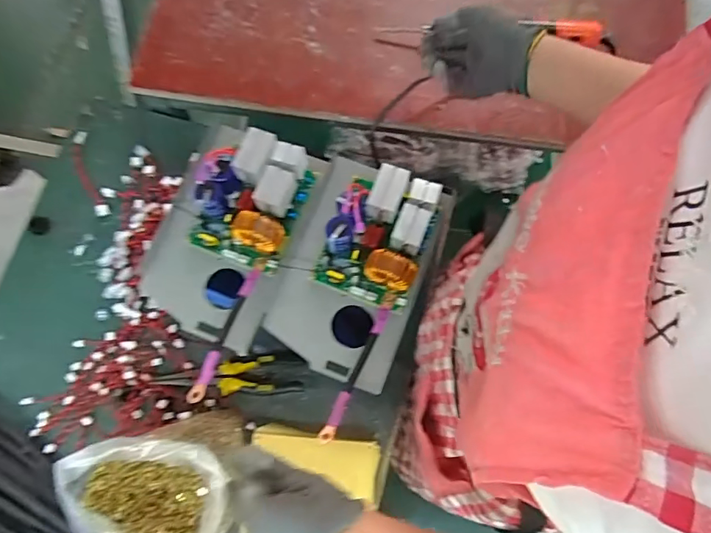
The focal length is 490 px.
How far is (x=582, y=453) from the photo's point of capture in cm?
21.2

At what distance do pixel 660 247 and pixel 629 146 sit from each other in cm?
6.2

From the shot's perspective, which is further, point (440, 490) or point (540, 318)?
point (440, 490)

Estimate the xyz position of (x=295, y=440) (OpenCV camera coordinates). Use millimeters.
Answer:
(-76, 223, 613)

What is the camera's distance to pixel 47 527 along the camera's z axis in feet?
1.952

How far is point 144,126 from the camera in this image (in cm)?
79.0

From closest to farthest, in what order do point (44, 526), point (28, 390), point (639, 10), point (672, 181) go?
point (672, 181), point (44, 526), point (28, 390), point (639, 10)

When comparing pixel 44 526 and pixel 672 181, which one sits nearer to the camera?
pixel 672 181

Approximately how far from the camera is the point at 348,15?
765 mm

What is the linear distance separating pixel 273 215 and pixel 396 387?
285 mm

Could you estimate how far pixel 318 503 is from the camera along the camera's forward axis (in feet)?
1.316

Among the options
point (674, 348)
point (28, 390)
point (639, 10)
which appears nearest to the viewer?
point (674, 348)

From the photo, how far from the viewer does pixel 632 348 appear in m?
0.211

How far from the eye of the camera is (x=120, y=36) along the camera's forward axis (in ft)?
3.508

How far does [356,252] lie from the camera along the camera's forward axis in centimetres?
61.4

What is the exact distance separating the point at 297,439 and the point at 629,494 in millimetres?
485

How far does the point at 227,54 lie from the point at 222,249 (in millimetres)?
314

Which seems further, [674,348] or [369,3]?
[369,3]

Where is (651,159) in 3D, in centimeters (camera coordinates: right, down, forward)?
(14.7, -5.2, 24.9)

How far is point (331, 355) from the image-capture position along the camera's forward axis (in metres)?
0.595

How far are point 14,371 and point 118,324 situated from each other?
0.153 meters

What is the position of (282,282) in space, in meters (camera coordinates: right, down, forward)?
(-0.091, 0.022, 0.615)

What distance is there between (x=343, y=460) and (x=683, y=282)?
0.472 m
